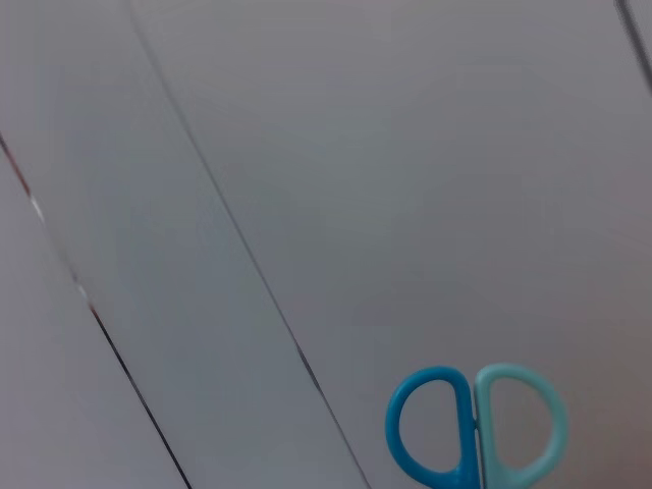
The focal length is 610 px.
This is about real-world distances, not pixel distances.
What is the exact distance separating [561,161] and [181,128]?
373 millimetres

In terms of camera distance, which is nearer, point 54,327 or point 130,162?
point 130,162

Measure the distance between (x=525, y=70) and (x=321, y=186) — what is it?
0.199 meters

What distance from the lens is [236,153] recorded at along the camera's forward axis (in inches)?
22.60

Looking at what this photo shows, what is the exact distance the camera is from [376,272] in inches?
20.52

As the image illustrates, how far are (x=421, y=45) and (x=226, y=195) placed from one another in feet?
0.872

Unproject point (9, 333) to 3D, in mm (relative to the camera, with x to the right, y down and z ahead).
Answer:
(-436, 118, 842)

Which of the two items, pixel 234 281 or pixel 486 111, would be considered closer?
pixel 486 111

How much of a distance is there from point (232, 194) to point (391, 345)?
212 mm

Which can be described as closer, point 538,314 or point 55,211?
point 538,314

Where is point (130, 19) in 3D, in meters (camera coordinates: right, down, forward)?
(-0.193, -0.216, 0.594)

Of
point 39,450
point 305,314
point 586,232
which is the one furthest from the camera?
point 39,450

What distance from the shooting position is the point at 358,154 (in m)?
0.485

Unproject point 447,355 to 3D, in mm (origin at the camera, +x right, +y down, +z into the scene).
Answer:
(94, 90, 507)

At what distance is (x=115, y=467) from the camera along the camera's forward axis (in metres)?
0.895

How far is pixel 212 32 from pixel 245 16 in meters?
0.043

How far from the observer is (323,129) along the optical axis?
19.60 inches

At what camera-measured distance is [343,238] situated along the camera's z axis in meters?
0.530

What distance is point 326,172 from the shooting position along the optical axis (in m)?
0.513

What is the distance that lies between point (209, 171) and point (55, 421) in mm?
477

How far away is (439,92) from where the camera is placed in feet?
1.381

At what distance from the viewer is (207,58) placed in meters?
0.549

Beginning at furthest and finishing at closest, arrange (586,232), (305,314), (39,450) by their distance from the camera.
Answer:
(39,450) → (305,314) → (586,232)
